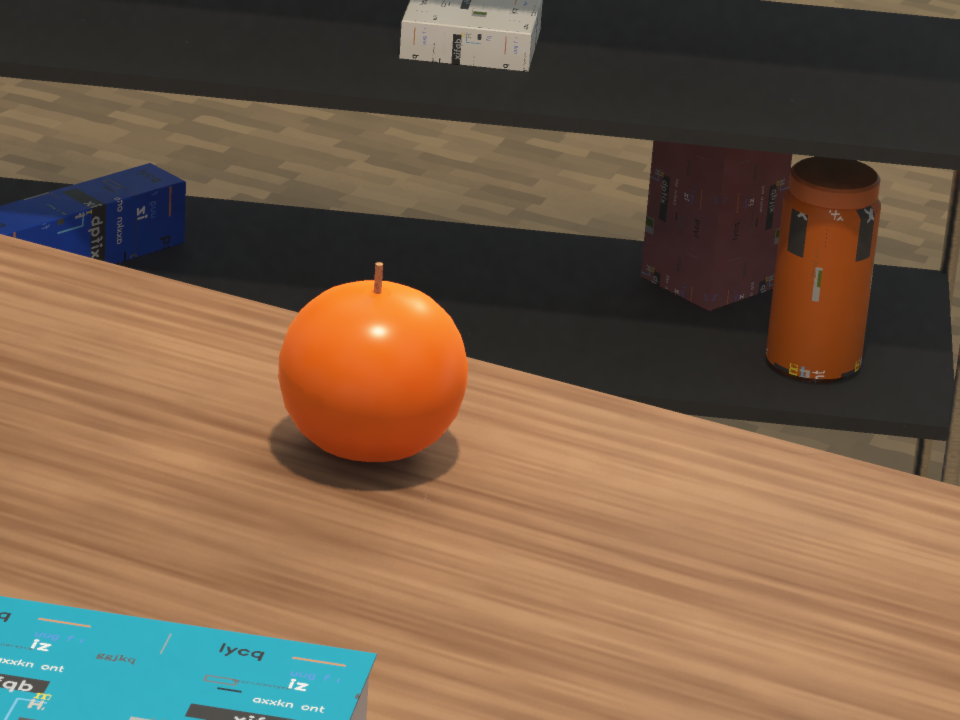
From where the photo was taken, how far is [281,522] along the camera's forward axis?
1093 mm

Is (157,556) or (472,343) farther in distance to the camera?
(472,343)

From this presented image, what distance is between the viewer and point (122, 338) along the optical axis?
3.949 feet

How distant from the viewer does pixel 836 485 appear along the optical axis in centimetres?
114.0

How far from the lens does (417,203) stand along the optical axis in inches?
137.25

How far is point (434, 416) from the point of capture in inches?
43.75

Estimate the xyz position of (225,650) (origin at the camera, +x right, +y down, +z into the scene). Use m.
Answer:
(-0.071, 0.080, 0.956)

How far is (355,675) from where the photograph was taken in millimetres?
949

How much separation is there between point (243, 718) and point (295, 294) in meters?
1.447

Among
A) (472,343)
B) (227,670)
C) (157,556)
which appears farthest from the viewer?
(472,343)

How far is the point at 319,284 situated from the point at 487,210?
43.77 inches

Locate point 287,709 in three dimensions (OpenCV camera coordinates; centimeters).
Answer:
(-5.2, 9.4, 93.1)

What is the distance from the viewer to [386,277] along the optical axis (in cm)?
239.8

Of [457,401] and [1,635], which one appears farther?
[457,401]

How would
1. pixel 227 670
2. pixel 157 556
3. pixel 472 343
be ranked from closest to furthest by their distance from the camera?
pixel 227 670
pixel 157 556
pixel 472 343

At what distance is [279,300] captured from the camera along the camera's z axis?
235.4 cm

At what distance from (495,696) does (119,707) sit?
0.130 metres

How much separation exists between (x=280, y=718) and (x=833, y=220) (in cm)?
135.1

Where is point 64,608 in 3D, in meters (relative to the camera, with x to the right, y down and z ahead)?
(-0.117, 0.070, 0.971)

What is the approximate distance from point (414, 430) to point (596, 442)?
7.6 cm

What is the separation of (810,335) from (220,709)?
137.8 cm

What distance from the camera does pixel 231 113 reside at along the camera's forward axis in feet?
12.029
